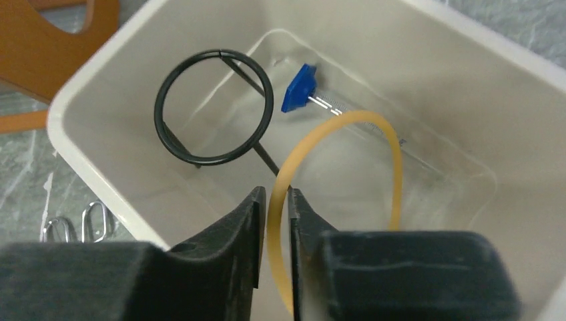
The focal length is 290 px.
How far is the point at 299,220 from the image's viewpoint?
98mm

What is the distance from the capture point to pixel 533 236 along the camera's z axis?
166 mm

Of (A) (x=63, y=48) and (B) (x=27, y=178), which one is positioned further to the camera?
(B) (x=27, y=178)

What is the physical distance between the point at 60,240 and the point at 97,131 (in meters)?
0.202

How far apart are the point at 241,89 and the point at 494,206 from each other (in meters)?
0.263

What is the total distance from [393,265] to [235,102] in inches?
12.35

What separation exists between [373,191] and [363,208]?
0.019 metres

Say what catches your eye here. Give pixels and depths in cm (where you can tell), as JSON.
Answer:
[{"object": "cap", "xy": [298, 87], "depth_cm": 27.7}, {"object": "bin", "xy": [466, 99], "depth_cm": 20.0}, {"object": "tubing", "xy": [276, 261]}, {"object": "ring", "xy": [157, 109]}]

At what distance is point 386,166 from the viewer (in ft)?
0.949

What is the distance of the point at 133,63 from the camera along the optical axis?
20.2cm

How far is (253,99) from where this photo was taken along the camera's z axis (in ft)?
1.078

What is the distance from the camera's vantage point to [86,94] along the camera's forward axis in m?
0.190

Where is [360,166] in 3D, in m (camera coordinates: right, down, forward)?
(0.073, 0.007, 0.293)

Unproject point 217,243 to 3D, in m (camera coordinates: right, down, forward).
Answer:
(-0.019, 0.023, 0.079)

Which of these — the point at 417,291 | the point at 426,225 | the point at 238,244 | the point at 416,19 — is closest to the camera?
the point at 417,291

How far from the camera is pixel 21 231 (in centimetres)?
32.8

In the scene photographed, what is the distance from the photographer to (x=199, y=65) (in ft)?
0.831

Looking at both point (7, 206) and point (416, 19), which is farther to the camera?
point (7, 206)
